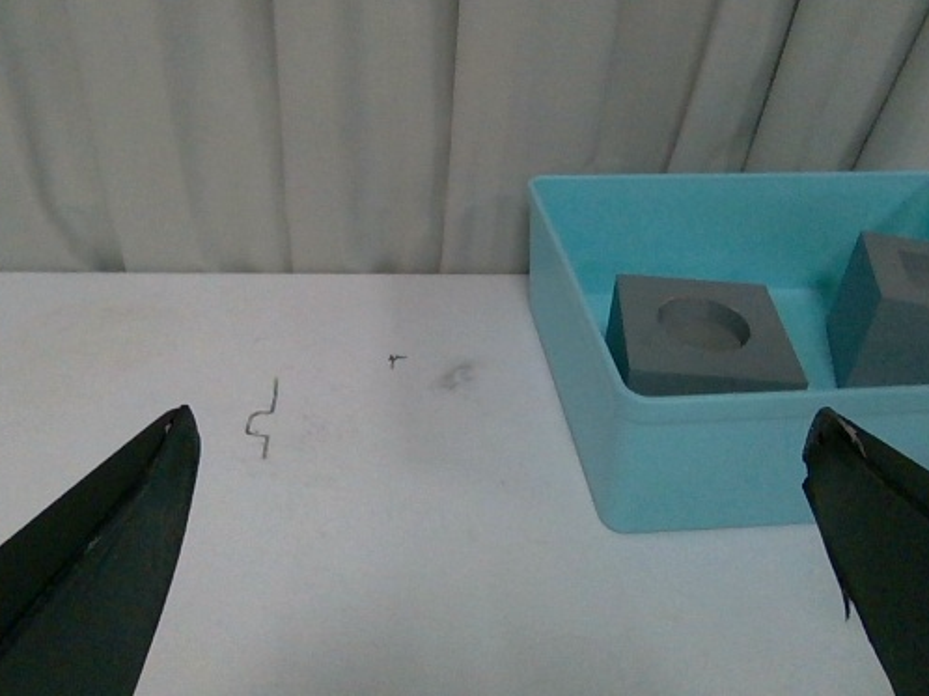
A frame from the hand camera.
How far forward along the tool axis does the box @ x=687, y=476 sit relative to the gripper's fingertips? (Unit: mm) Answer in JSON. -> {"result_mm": 189}
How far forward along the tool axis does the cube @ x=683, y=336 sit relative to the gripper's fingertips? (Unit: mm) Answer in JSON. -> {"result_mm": 265}
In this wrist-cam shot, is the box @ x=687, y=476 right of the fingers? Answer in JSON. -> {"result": true}
